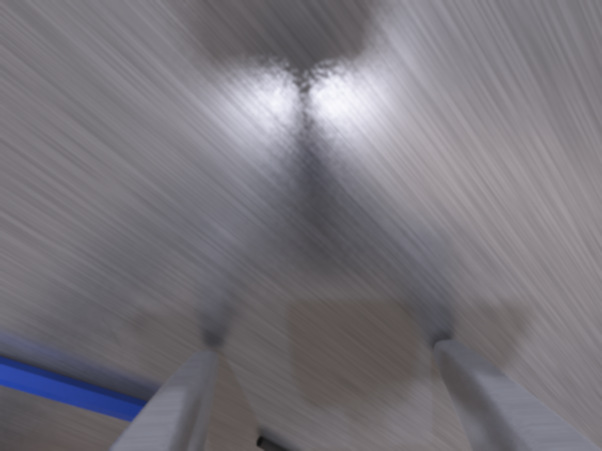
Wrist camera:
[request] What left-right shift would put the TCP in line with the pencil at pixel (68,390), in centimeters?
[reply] It comes to 8.5 cm to the left.
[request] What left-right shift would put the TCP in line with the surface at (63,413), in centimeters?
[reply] It comes to 9.8 cm to the left.
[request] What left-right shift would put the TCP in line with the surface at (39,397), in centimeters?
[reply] It comes to 10.2 cm to the left.
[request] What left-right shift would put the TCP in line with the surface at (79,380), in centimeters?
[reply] It comes to 8.5 cm to the left.
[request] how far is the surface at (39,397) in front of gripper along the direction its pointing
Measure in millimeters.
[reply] I'd say 6 mm.
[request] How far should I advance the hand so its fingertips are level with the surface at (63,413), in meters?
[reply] 0.006 m more.
